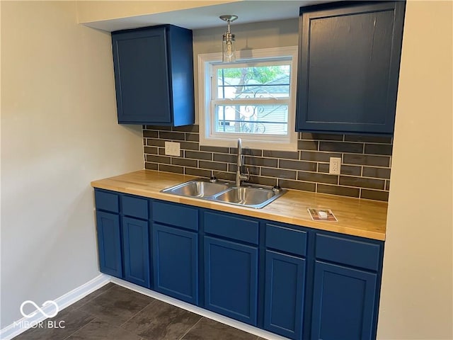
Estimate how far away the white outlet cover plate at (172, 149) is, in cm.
299.4
